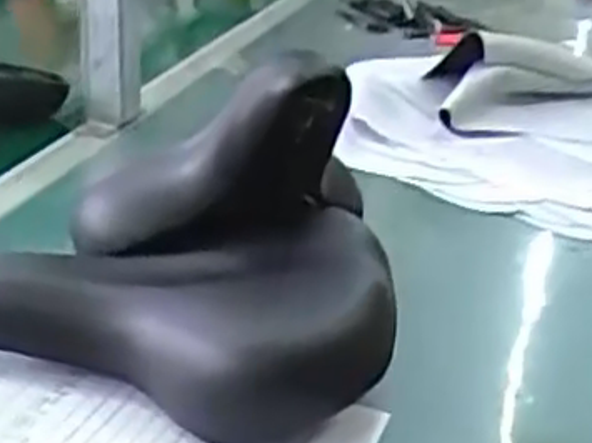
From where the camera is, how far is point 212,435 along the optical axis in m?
0.554

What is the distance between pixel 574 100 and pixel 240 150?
563 millimetres

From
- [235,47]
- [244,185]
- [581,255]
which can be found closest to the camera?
[244,185]

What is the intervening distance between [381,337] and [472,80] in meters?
0.519

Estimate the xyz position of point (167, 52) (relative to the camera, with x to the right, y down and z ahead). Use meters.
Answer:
(-0.279, -0.368, 2.337)

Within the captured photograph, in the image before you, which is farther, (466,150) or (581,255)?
(466,150)

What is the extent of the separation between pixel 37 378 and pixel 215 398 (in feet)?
0.381

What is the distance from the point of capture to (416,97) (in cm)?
105.1

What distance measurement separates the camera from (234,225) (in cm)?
64.6

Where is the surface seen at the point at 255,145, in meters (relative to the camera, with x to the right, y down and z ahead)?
(-0.022, -0.042, 0.593)

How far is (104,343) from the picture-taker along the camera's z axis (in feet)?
1.973

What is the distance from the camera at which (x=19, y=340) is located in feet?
1.984

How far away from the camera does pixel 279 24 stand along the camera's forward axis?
4.798ft

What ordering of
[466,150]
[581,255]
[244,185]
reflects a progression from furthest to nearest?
[466,150]
[581,255]
[244,185]

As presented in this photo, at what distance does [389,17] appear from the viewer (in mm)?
1568

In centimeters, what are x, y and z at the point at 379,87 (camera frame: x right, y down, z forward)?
(8.5, -13.6, 108.1)

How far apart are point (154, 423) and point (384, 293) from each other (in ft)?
0.468

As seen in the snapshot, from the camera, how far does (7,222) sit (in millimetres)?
771

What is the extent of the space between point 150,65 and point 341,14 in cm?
94.9

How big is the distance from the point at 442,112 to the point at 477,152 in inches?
2.19

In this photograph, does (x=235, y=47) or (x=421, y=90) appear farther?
(x=235, y=47)

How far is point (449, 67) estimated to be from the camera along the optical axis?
108.6cm

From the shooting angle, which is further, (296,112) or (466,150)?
(466,150)
